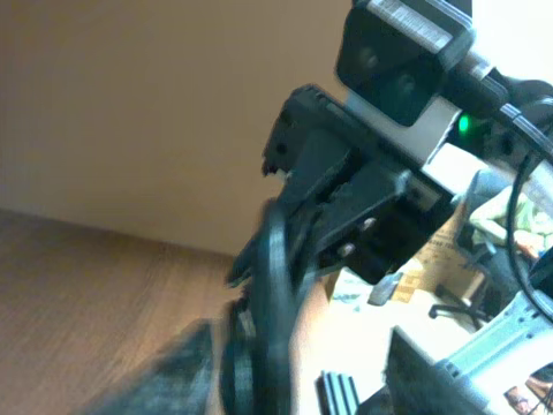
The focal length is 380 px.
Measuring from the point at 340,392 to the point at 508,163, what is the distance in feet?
1.635

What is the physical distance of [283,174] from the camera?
222mm

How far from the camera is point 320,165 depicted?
0.171 meters

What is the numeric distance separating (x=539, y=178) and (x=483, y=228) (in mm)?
2299

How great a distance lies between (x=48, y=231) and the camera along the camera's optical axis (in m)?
0.844

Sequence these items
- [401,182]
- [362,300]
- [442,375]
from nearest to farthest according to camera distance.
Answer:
1. [442,375]
2. [401,182]
3. [362,300]

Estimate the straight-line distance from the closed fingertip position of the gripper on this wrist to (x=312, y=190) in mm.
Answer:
82

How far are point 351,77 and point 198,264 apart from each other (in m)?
0.766

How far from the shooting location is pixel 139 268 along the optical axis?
2.653 ft

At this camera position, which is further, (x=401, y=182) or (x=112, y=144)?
(x=112, y=144)

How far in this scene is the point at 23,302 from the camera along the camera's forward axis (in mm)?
643

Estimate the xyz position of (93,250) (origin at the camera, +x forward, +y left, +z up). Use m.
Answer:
(0.820, 0.383, -0.091)

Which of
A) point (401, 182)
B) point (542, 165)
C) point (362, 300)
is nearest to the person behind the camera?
point (401, 182)

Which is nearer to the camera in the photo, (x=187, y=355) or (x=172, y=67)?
(x=187, y=355)

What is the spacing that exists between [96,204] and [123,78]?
0.293m

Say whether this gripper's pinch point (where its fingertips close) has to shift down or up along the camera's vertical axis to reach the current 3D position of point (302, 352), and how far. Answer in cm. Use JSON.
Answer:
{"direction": "down", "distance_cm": 23.7}

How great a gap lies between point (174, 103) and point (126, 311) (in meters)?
0.428

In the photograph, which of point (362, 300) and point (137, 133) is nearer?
point (137, 133)

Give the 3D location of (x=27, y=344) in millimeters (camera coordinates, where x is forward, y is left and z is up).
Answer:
(572, 362, -199)

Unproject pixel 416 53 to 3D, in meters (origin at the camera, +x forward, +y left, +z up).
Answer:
(0.129, -0.050, 0.055)

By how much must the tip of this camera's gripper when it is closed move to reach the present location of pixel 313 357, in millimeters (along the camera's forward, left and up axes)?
(594, -63, -245)

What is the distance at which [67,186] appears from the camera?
87.5 centimetres

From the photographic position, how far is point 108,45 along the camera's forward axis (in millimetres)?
770

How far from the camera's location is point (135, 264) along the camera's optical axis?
0.813m

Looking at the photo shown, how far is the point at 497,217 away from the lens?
88.67 inches

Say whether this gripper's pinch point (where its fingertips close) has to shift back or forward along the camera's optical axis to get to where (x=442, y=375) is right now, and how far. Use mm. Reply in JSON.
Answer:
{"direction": "back", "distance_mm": 29}
